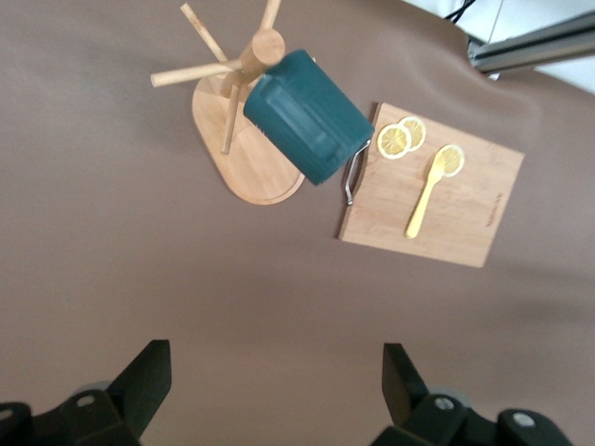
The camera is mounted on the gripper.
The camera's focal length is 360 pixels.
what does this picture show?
a robot gripper's view of a brown surface with a teal cup on a wooden peg rack beside a cutting board with lemon slices and a yellow utensil on it.
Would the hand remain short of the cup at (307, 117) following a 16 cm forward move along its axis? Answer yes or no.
no
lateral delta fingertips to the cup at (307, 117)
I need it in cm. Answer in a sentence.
In the left-right direction, the cup at (307, 117) is displaced from the claw by 1.5 cm right.
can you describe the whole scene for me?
a brown surface is seen from above, with a teal cup hanging on a wooden rack with pegs. next to it is a wooden cutting board with a metal handle, holding lemon slices and a small yellow utensil. two black gripper fingers poke in from the bottom, and a metal bar shows at the top right.
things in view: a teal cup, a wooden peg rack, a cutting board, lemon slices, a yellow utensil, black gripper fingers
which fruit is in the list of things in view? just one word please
lemon
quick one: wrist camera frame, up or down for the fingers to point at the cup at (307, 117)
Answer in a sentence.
In image space, the end effector points at the cup at (307, 117) after moving up.
